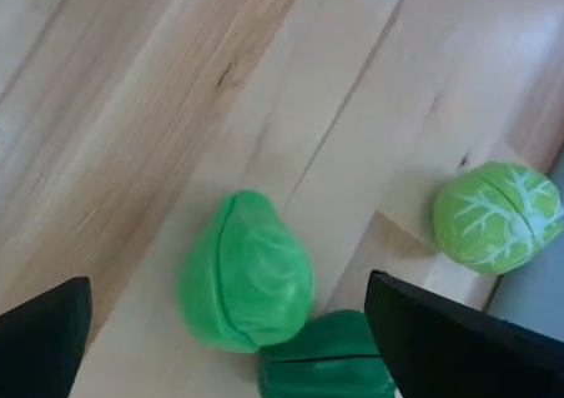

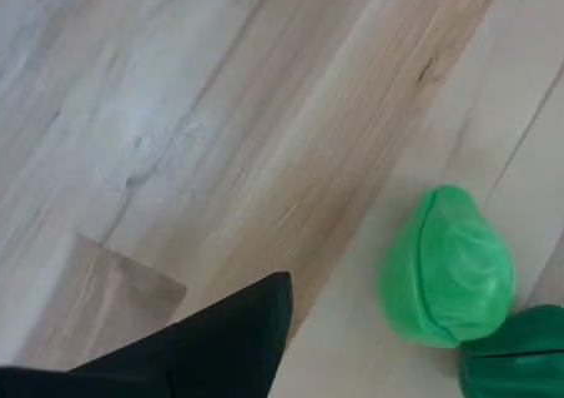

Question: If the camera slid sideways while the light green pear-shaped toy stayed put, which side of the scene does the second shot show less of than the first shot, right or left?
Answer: right

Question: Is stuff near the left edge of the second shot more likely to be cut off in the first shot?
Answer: yes

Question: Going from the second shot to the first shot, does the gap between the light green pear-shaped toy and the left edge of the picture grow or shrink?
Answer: shrink

